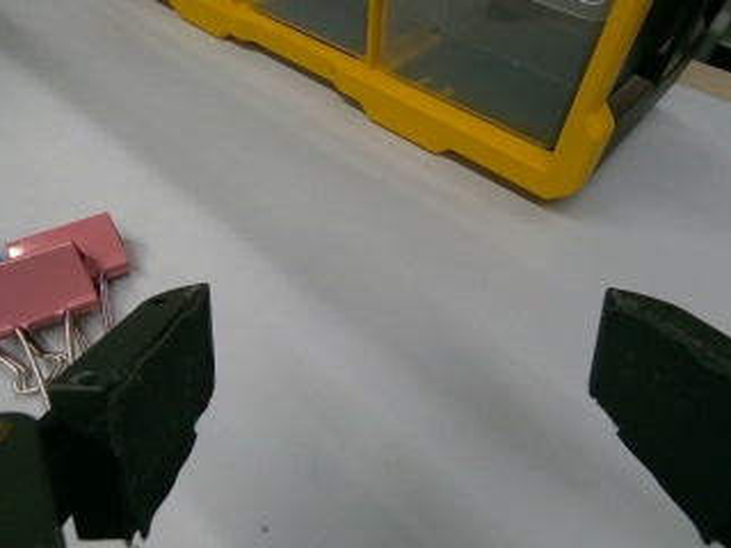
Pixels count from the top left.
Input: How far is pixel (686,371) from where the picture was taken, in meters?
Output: 0.07 meters.
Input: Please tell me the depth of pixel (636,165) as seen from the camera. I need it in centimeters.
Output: 28 centimeters.
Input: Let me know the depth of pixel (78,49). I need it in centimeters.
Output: 34 centimeters.
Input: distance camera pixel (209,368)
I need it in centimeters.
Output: 9 centimeters.
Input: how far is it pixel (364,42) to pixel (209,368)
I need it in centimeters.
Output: 24 centimeters.
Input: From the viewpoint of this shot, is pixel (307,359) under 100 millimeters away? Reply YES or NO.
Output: NO.
